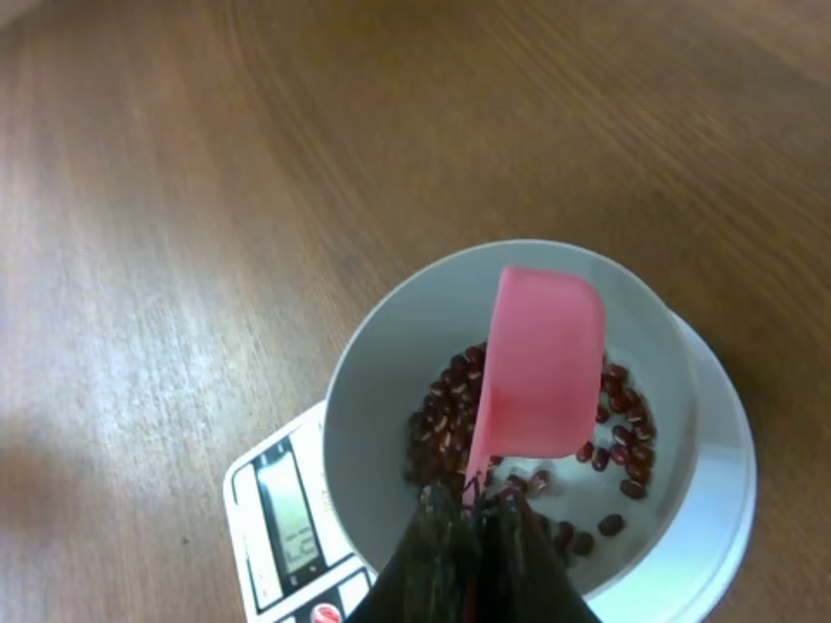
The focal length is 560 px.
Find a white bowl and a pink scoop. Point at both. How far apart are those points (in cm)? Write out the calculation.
White bowl: at (430, 319), depth: about 21.6 cm
Pink scoop: at (546, 345), depth: about 11.0 cm
Gap across the image: about 3.3 cm
Depth gap = 21.6 - 11.0 = 10.6 cm
Total distance = sqrt(gap across the image^2 + depth gap^2) = sqrt(3.3^2 + 10.6^2) = 11.1 cm
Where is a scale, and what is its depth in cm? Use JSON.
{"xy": [307, 580], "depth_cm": 23.4}
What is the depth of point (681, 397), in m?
0.174
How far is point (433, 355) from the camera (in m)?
0.224
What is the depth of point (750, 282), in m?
0.256
